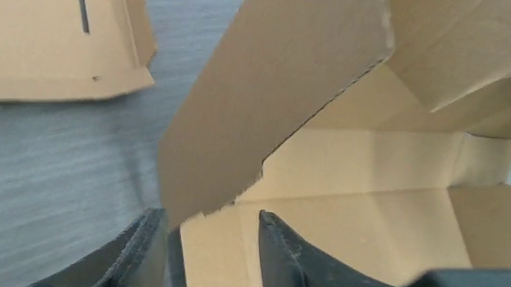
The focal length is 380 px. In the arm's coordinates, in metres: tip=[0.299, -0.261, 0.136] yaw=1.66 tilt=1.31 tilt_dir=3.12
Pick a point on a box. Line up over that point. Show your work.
Box: at (355, 108)
Spot straight below the gripper: (145, 267)
Error right in the image ≈ 0.135 m
Error up in the image ≈ 0.113 m
Image right, in the arm's axes = (cos(yaw), sin(yaw)) = (cos(1.66), sin(1.66)) = (-0.089, 0.996)
Image up, in the arm's axes = (-sin(yaw), cos(yaw)) = (-0.996, -0.089)
Move = error right * image right + error up * image up = 0.135 * (-0.089, 0.996) + 0.113 * (-0.996, -0.089) = (-0.125, 0.124) m
New position = tip + move = (0.299, -0.261) + (-0.125, 0.124) = (0.174, -0.137) m
Distance to move = sqrt((-0.125)^2 + 0.124^2) = 0.176 m
Lined up before moving (within 0.02 m)? 0.176 >= 0.02, so no
